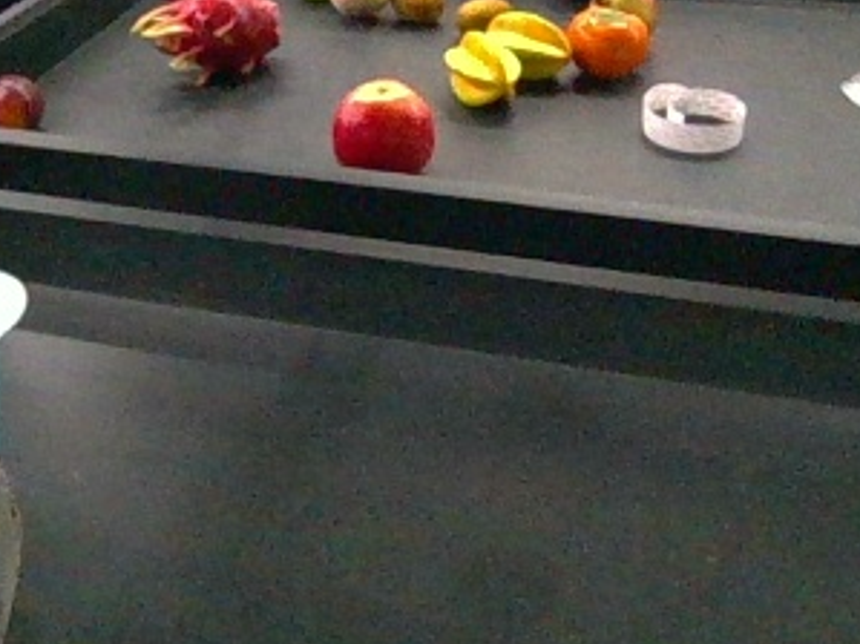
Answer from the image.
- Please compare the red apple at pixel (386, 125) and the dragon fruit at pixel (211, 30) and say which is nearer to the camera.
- the red apple
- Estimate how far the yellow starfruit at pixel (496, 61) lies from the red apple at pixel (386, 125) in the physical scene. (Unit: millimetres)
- about 202 millimetres
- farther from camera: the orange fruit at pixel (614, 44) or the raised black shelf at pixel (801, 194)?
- the orange fruit
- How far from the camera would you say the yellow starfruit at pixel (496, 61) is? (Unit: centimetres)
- about 116.9 centimetres
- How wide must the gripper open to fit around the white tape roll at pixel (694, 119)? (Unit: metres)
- about 0.094 metres
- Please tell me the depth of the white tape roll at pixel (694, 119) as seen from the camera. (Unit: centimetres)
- about 111.0 centimetres
